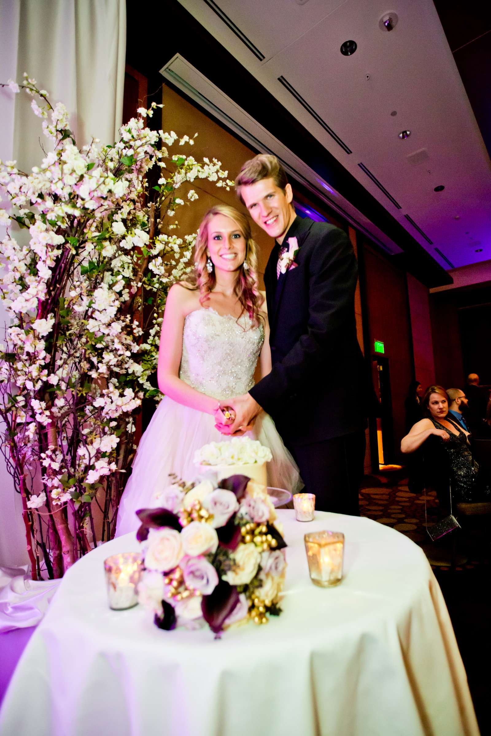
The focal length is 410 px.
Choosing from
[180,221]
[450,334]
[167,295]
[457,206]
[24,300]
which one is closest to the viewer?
[24,300]

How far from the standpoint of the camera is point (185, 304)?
2.05 metres

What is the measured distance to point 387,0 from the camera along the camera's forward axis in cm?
338

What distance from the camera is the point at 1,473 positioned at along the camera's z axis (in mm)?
1963

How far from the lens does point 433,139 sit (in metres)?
5.34

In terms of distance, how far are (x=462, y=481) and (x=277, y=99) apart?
4.16 meters

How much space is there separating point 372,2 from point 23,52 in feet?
9.43

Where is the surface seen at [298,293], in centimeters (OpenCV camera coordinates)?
(22, -31, 169)

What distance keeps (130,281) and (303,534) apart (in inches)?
64.7

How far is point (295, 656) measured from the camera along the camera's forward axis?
0.62 m

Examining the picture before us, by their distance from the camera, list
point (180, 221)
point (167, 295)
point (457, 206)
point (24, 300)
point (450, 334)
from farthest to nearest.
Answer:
point (450, 334), point (457, 206), point (180, 221), point (167, 295), point (24, 300)

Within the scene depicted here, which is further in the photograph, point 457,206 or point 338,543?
point 457,206

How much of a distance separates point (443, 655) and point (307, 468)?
80 cm

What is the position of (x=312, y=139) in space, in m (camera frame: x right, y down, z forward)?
(0.82, -2.78, 5.00)

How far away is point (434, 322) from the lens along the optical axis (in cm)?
1182

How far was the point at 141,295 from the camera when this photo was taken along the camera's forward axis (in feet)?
8.20

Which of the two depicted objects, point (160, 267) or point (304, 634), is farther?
point (160, 267)

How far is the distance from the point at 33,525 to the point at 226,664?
1.63 metres

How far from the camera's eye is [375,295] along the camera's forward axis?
8.33 metres

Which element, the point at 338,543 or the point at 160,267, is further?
the point at 160,267

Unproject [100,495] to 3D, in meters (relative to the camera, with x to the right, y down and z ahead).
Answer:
(-0.92, 0.80, 2.58)

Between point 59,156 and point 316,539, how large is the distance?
1881 mm

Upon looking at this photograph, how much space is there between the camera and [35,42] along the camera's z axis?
2.23 meters
